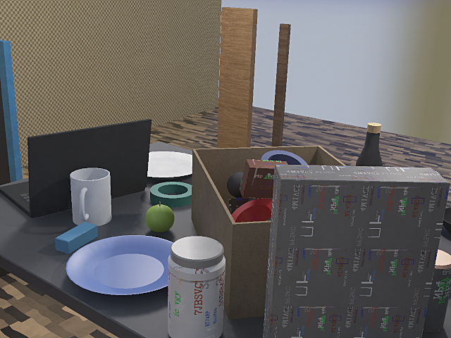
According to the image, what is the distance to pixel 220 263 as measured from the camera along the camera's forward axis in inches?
30.48

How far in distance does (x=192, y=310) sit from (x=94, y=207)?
0.476 m

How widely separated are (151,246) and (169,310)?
0.287 metres

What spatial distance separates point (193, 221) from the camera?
120.4 cm

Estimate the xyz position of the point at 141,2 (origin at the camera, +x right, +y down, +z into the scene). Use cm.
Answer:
(-78.7, -157.1, 501.3)

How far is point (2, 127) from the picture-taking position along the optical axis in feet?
8.060

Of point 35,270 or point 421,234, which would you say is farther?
point 35,270

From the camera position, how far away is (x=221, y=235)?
897 millimetres

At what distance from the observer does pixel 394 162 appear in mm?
4672

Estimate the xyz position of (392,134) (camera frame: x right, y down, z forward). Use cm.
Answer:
(176.6, -36.8, 561.2)

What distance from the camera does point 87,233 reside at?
43.12 inches

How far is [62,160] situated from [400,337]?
80.4 centimetres

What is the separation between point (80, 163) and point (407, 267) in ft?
2.611

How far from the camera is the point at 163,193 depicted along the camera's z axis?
137.5cm

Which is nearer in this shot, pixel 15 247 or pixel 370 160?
pixel 15 247

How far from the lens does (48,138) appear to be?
45.32 inches

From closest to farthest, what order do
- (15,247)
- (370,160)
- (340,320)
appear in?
(340,320) < (15,247) < (370,160)
